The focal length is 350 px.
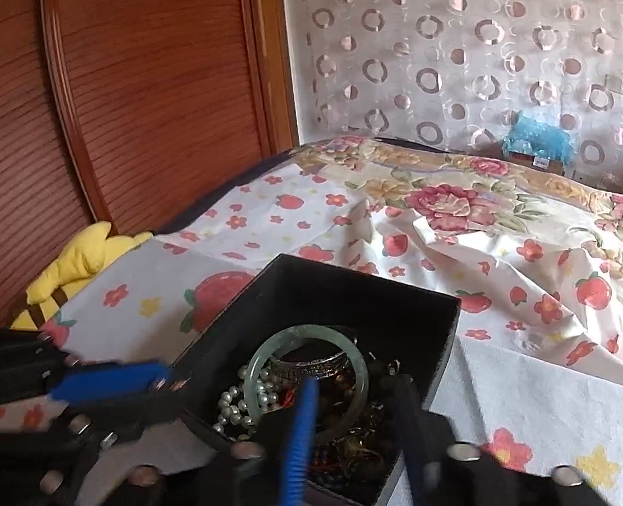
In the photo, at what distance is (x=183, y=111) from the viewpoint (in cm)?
93.7

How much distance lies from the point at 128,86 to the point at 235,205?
18.36 inches

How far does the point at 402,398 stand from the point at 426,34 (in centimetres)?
195.7

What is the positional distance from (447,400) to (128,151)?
36.90 inches

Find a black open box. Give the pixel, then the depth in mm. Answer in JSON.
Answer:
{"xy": [245, 315], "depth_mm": 215}

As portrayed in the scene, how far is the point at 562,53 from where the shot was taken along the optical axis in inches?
46.02

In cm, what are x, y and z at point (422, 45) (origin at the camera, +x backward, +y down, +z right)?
(-155.8, -115.2, 54.7)

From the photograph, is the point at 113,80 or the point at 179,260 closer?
the point at 179,260

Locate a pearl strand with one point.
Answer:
[234, 405]

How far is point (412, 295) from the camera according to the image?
0.190 m

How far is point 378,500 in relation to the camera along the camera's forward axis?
105 mm

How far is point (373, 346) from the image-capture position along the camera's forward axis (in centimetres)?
21.6

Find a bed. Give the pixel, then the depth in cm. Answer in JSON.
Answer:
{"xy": [553, 399], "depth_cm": 16.5}

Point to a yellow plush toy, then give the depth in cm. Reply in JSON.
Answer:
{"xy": [77, 259], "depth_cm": 51.8}

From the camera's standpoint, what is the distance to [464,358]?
0.208 metres

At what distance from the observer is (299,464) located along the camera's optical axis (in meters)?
0.074

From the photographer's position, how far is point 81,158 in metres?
0.693

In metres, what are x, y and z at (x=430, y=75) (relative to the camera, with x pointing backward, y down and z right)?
(-1.638, -0.999, 0.608)

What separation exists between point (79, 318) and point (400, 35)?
6.361ft

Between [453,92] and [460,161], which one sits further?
[453,92]

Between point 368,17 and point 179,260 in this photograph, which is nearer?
point 179,260

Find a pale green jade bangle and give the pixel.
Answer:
(256, 366)
